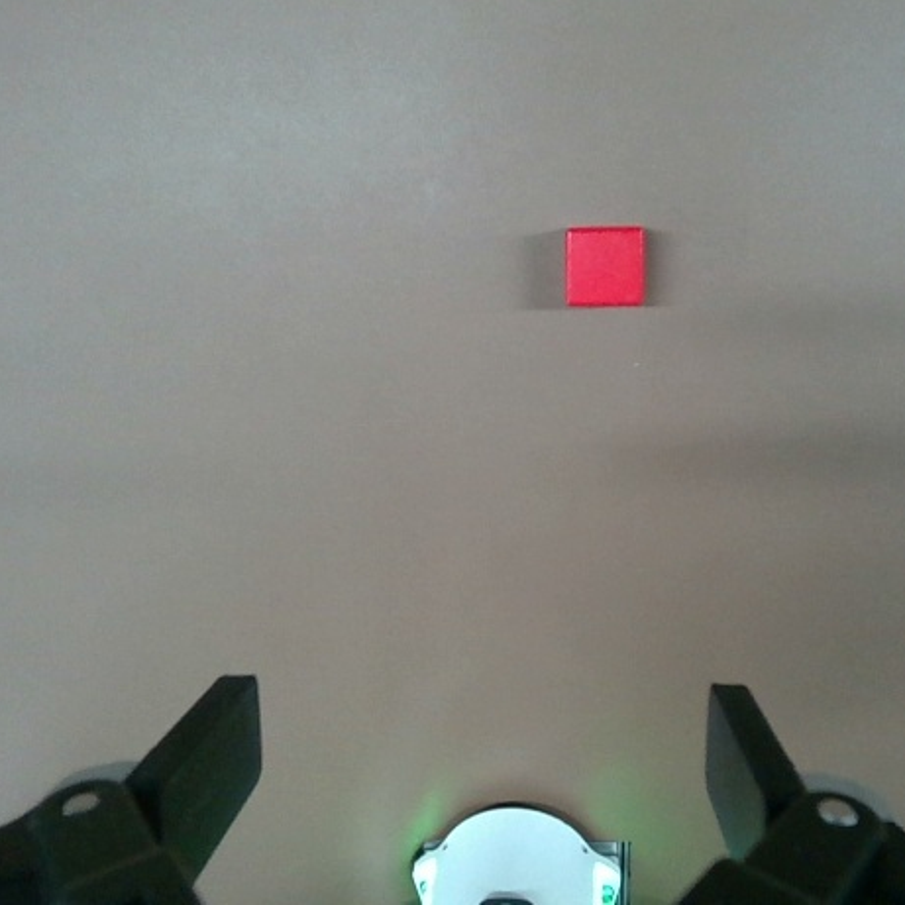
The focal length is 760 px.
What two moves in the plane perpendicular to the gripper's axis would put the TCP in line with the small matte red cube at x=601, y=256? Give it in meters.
It's 0.055 meters to the right and 0.153 meters up in the gripper's frame.

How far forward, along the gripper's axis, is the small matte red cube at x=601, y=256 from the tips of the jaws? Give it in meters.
0.343 meters along the approach axis.

